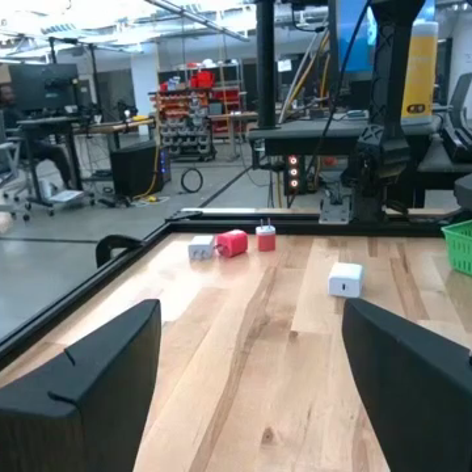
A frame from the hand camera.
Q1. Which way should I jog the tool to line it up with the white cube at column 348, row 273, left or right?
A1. Right

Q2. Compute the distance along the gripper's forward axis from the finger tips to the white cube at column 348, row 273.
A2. Around 0.381 metres

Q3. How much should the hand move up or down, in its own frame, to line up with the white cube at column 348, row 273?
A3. Down: 0.161 metres

